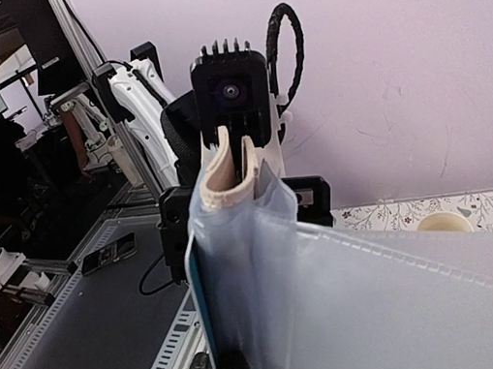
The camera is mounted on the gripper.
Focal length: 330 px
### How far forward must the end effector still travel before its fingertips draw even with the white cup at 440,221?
roughly 0.284 meters

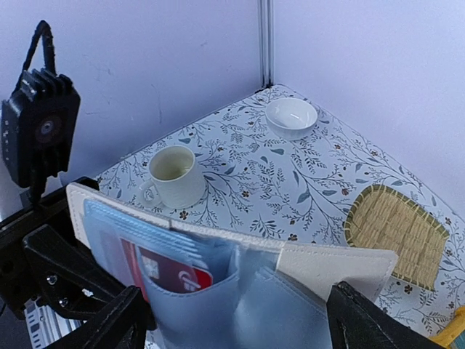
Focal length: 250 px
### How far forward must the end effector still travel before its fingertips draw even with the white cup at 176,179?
roughly 0.306 meters

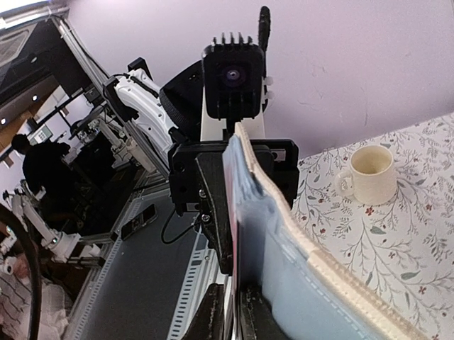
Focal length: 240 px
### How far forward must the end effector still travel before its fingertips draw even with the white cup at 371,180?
roughly 0.280 meters

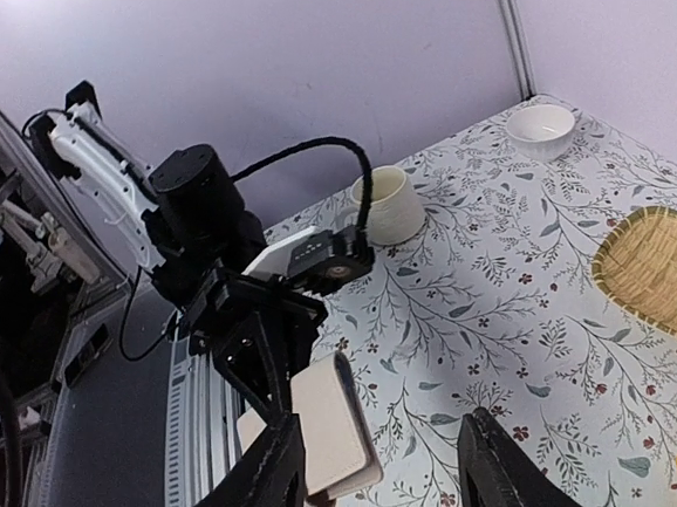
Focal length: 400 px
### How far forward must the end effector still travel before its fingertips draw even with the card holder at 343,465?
roughly 0.045 meters

